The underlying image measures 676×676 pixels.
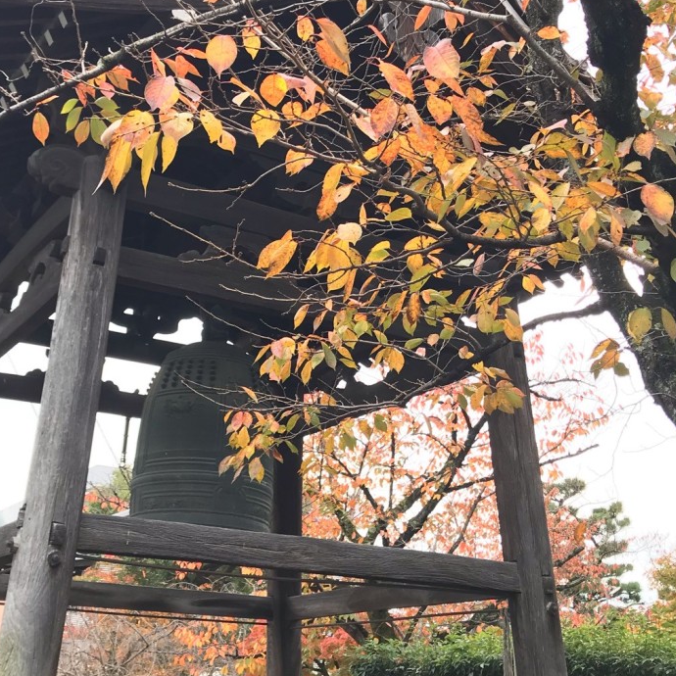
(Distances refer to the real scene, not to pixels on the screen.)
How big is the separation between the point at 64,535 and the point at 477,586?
102 inches

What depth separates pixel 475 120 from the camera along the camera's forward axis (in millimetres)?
3854

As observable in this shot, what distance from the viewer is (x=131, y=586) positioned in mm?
6335

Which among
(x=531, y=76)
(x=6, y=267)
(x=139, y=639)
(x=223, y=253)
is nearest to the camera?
(x=223, y=253)

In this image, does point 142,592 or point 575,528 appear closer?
point 142,592

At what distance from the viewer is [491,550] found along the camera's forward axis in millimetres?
14115

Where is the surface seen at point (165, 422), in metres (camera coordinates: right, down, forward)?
(-1.11, 0.54, 5.58)

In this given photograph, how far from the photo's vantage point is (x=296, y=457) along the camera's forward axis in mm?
8038

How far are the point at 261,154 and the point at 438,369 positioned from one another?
194 cm

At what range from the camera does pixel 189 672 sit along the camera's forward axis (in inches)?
634

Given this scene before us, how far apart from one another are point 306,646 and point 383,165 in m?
9.43

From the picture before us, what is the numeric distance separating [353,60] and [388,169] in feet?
7.73

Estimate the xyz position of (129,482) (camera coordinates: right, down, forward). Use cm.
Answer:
(-137, 95, 573)

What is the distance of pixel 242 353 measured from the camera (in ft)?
19.6

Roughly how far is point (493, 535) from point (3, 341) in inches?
381

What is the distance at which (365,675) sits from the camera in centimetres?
1006

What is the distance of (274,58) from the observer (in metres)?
5.69

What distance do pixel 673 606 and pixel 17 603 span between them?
60.7 ft

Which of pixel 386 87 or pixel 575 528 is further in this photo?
pixel 575 528

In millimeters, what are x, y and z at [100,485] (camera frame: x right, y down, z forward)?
(-6371, 3947, 23259)

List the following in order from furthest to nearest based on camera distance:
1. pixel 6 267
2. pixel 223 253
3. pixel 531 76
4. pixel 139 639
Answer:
pixel 139 639, pixel 6 267, pixel 531 76, pixel 223 253

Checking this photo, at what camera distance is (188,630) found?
14276 mm

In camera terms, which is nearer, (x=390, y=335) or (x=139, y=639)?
(x=390, y=335)
